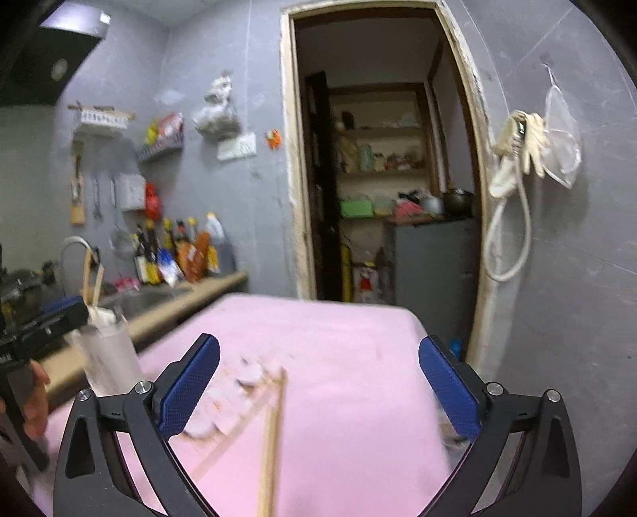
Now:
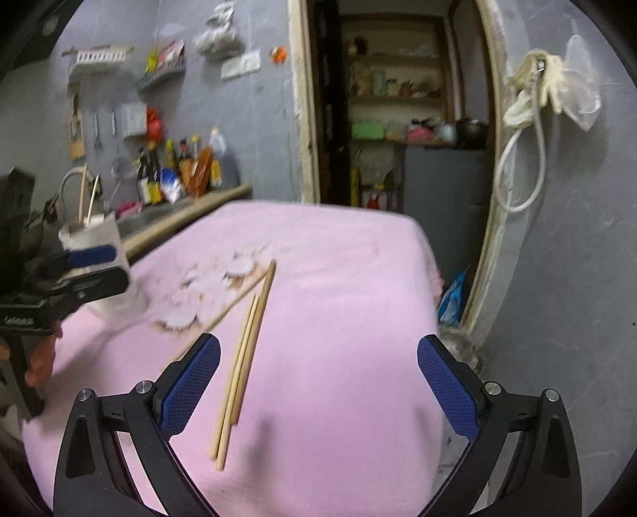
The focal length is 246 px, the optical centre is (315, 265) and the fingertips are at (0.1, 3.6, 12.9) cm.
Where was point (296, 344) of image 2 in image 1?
[317, 454]
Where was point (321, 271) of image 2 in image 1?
[332, 380]
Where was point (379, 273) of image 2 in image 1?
[385, 379]
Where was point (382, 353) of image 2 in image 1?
[394, 455]
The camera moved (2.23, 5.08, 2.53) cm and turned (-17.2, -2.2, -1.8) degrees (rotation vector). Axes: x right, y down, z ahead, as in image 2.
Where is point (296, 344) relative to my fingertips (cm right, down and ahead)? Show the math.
In image 1: (317, 454)
Lens distortion: noticeable, but triangulation still works here
Corrected for the turn = (317, 454) rotated by (17.2, 2.2, 1.8) degrees = (322, 356)
Parallax in x = 322 − 296 = 26 px
Pixels from centre = 322 − 315 = 7 px
Depth = (focal length × move right − pixels from centre × move ahead) / parallax = (246 × 2.23 − 7 × 2.53) / 26 = (548.58 − 17.71) / 26 = 530.87 / 26 = 20.4 cm
Right of the camera ≈ -1.7 cm
Down from the camera ≈ 6.8 cm
Offset = (right, down, depth) − fingertips = (-1.7, 6.8, 20.4) − (0.1, 3.6, 12.9) = (-1.8, 3.2, 7.5) cm
Between the fingers? no
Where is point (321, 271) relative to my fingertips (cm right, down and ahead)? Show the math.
In image 1: (332, 380)
Lens distortion: too large to triangulate
Estimated depth ≈ 30.9 cm
Right of the camera = (x − centre x) × depth / focal length = (321 − 315) × 30.9 / 246 = 0.8 cm
Down from the camera = (y − centre y) × depth / focal length = (271 − 265) × 30.9 / 246 = 0.8 cm
Offset = (right, down, depth) − fingertips = (0.8, 0.8, 30.9) − (0.1, 3.6, 12.9) = (0.7, -2.8, 18.0) cm
Between the fingers? no
